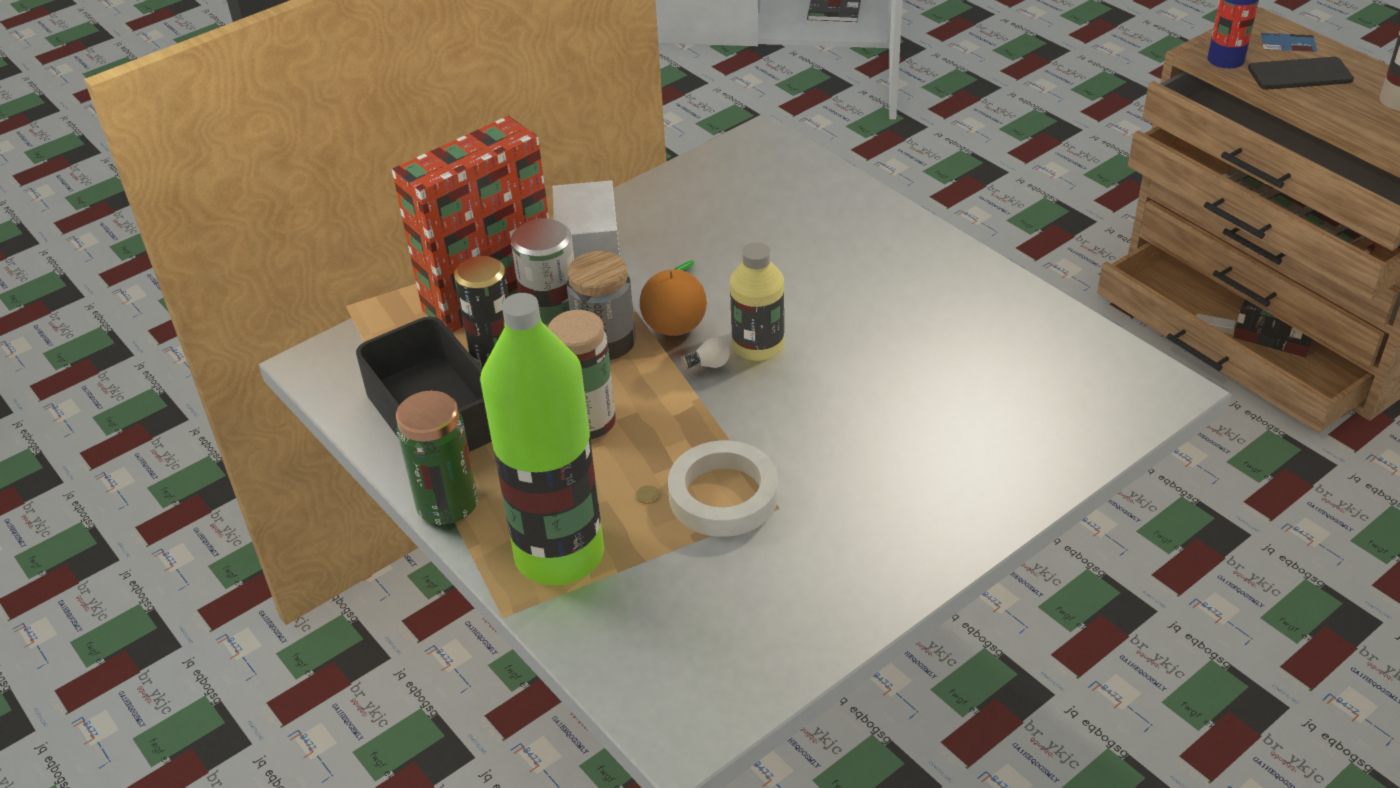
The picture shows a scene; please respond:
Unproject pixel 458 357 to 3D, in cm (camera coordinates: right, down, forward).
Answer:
(-26.1, -3.9, 163.8)

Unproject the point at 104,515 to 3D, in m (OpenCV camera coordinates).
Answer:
(-0.981, 0.200, 2.501)

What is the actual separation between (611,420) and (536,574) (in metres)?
0.214

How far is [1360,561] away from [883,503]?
3.832 feet

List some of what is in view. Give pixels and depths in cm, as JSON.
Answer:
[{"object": "bottle", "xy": [757, 305], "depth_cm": 161.9}, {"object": "can", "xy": [481, 303], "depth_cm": 159.2}]

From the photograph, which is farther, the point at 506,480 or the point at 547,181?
the point at 547,181

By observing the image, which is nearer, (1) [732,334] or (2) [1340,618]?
(1) [732,334]

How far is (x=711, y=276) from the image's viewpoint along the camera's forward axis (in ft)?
5.855

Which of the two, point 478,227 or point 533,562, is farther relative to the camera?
point 478,227

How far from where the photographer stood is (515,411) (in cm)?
129.4

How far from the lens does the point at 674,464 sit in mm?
1526

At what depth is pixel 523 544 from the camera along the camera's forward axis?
142.1cm

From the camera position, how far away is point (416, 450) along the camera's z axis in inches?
56.52

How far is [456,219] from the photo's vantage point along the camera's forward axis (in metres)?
1.644

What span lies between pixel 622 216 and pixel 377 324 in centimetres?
33.6

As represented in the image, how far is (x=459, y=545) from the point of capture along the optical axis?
4.892ft

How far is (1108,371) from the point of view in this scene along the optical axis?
163.6 centimetres

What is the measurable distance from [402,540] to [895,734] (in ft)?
2.702
